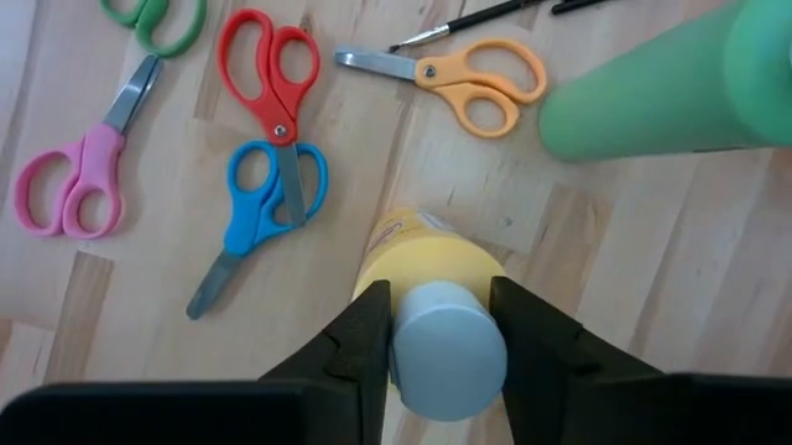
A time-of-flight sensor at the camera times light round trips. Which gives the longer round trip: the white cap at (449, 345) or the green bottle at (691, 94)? the green bottle
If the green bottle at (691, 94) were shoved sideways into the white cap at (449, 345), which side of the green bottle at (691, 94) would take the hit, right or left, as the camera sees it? left
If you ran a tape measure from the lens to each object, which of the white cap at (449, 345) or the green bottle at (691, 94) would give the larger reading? the green bottle
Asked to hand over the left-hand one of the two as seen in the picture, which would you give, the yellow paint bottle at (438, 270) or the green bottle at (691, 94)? the yellow paint bottle
